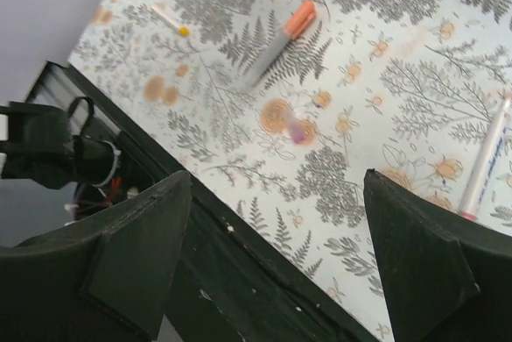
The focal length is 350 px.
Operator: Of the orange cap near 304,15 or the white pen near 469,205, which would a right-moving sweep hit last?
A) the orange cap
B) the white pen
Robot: B
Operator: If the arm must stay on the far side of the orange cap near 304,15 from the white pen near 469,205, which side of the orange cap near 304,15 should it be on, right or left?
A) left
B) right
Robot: A
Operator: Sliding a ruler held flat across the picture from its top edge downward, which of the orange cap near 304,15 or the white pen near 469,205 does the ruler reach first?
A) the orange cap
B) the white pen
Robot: A
